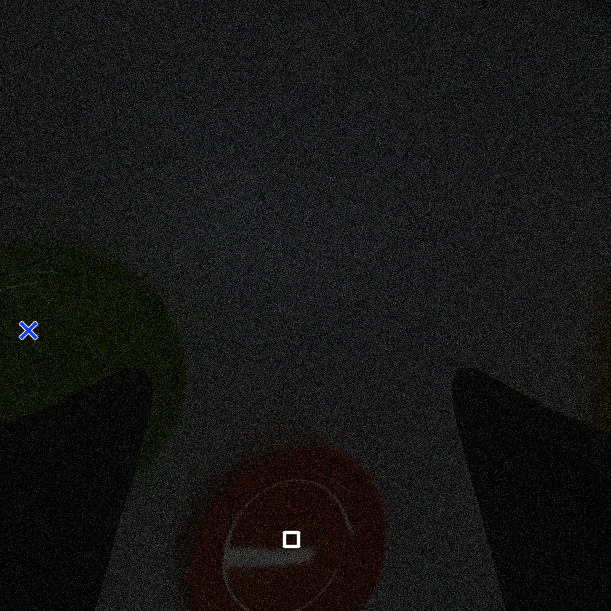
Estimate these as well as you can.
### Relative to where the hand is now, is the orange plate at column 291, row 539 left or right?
Left, that's it.

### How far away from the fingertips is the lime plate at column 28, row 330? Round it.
It's 8 inches.

